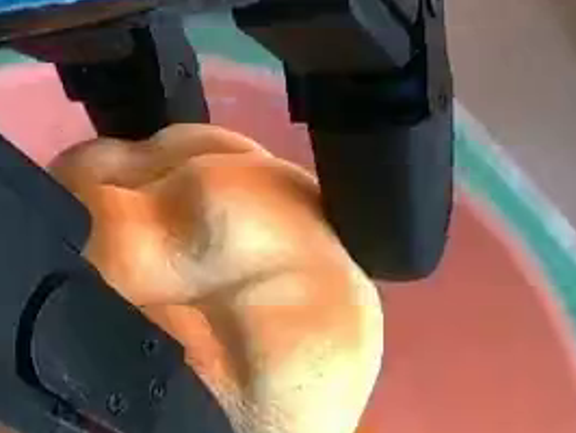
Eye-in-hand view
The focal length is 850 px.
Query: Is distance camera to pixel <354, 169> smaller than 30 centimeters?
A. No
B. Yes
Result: B.
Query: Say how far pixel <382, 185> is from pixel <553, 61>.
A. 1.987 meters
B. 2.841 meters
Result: A.
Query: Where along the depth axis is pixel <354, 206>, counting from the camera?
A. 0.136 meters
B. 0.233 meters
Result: A.
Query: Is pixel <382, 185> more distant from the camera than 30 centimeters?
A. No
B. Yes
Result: A.
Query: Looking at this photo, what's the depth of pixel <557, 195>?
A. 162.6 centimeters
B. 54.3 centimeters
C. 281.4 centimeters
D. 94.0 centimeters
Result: A.
